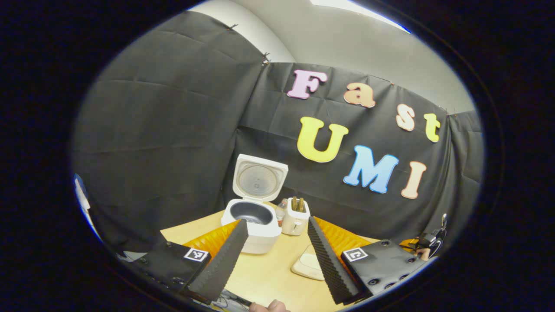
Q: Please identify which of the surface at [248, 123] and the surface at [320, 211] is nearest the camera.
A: surface at [320, 211]
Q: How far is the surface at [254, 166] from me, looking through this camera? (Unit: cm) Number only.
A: 69.6
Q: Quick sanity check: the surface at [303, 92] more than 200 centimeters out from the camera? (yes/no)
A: No
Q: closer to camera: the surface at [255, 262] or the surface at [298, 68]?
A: surface at [255, 262]
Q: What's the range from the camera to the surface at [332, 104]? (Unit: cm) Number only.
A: 98.5
